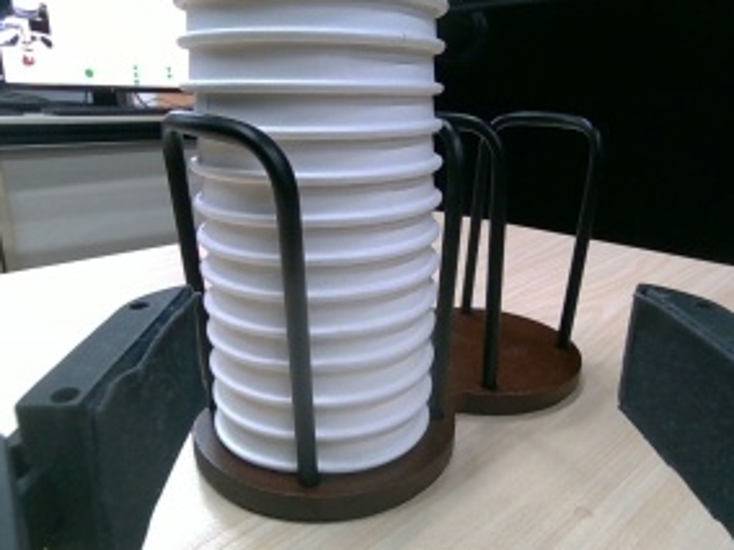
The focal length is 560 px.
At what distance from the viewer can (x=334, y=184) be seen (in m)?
0.163

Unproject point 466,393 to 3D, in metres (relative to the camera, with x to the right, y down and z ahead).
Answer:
(0.045, 0.054, 0.254)

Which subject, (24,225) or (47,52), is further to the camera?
(47,52)

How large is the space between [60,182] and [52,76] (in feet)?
1.281

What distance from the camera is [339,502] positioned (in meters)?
0.187

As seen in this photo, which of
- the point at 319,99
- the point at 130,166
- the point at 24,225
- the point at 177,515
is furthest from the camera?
the point at 130,166

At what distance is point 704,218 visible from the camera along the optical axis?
1.100 m

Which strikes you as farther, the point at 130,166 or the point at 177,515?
the point at 130,166

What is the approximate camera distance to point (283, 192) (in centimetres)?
14.9

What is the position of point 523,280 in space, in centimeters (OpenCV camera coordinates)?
(12.4, 0.4, 44.8)

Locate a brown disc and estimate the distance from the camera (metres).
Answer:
[513,360], 0.287 metres

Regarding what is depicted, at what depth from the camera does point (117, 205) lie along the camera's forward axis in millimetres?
1481

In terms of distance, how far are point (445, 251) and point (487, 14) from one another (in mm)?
1431

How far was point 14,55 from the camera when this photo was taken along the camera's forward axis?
1.484 metres

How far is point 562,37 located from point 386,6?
1.303m

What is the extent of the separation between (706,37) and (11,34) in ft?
5.389

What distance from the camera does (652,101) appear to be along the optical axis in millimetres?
1142

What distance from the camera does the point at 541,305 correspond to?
398 millimetres
